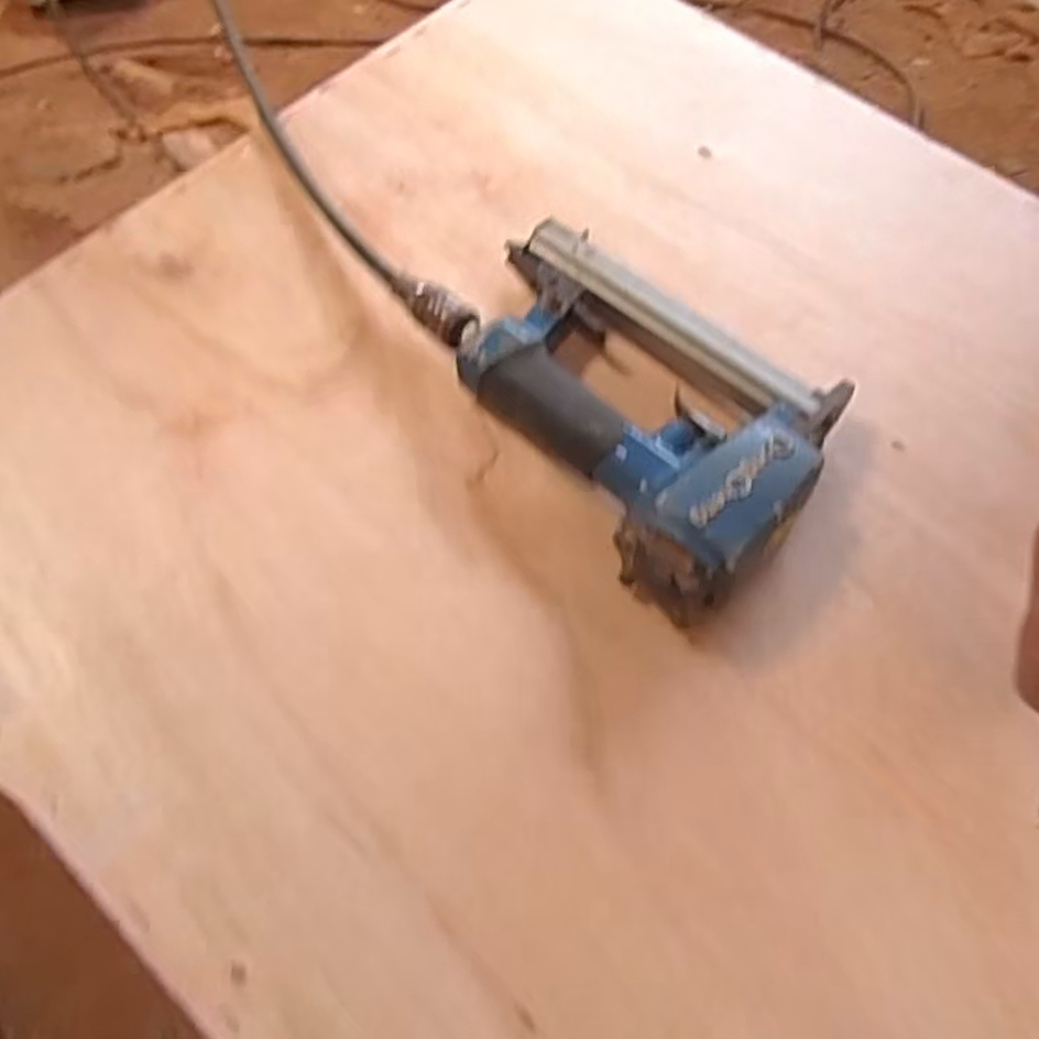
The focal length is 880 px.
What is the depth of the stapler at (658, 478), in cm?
41.9
